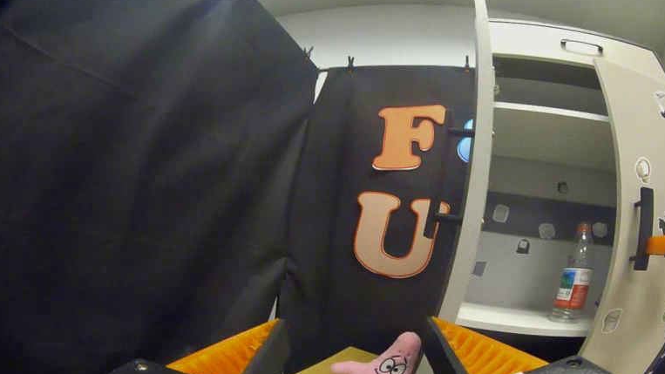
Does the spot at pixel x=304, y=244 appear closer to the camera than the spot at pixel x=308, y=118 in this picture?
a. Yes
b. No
a. Yes
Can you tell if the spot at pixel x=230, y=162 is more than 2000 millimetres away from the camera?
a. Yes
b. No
b. No
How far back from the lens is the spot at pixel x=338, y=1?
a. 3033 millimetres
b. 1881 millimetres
b. 1881 millimetres
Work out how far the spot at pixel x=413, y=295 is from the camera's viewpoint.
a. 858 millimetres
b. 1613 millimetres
a. 858 millimetres
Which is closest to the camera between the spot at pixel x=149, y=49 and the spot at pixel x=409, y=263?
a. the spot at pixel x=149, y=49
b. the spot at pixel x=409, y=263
a. the spot at pixel x=149, y=49
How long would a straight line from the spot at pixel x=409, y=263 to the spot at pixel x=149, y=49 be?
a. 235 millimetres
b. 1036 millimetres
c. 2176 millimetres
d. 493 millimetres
b. 1036 millimetres
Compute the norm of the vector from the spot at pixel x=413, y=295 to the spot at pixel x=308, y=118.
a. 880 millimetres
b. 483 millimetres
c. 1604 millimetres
a. 880 millimetres
